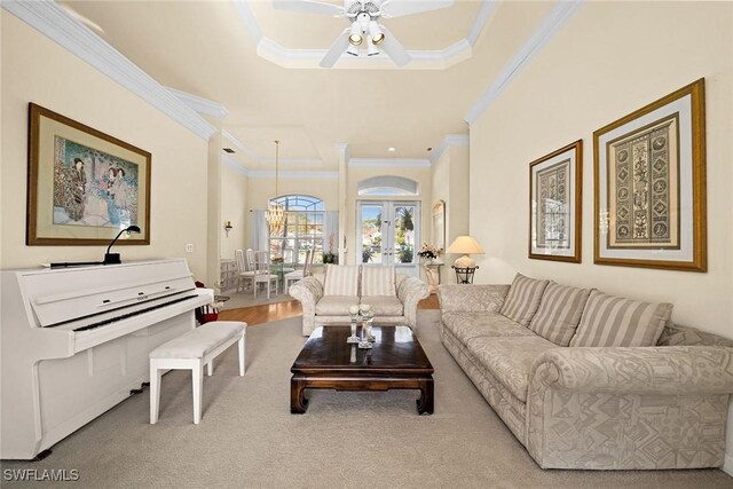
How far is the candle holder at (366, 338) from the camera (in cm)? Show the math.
Edge pixels: (367, 325), (364, 349)
Real size ≈ 19.2 cm
Size in the image = sqrt((367 - 364)^2 + (349 - 325)^2) = 24 px
Focal length ≈ 320 px
Distance = focal length * real size / size in the image = 320 * 19.2 / 24 = 256.0 cm
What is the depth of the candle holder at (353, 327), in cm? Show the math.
Edge pixels: (357, 315), (352, 343)
Real size ≈ 24.7 cm
Size in the image = sqrt((357 - 352)^2 + (343 - 315)^2) = 28 px
Distance = focal length * real size / size in the image = 320 * 24.7 / 28 = 282.3 cm
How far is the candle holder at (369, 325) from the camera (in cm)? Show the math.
Edge pixels: (368, 308), (370, 342)
Real size ≈ 28.8 cm
Size in the image = sqrt((370 - 368)^2 + (342 - 308)^2) = 34 px
Distance = focal length * real size / size in the image = 320 * 28.8 / 34 = 271.1 cm
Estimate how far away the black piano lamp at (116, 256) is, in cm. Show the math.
Edge pixels: (133, 224), (108, 264)
Real size ≈ 38.1 cm
Size in the image = sqrt((133 - 108)^2 + (264 - 224)^2) = 47 px
Distance = focal length * real size / size in the image = 320 * 38.1 / 47 = 259.4 cm
